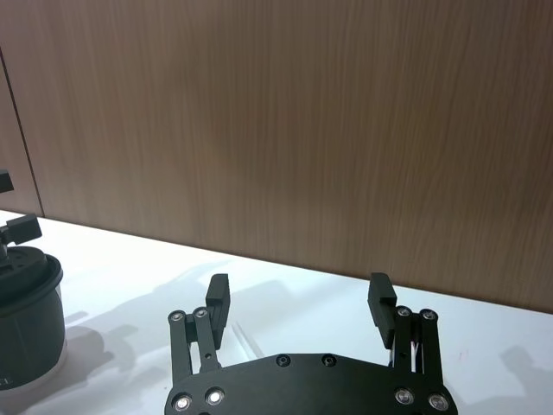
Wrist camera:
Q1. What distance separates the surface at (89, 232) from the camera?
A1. 0.574 m.

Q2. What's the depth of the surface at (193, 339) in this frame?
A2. 0.148 m.

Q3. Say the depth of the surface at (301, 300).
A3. 0.404 m.

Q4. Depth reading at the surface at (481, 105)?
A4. 0.332 m.

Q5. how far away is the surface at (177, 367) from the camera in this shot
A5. 0.132 m.

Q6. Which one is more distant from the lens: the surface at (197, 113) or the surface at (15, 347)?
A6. The surface at (197, 113).

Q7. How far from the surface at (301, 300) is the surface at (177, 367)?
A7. 0.284 m.

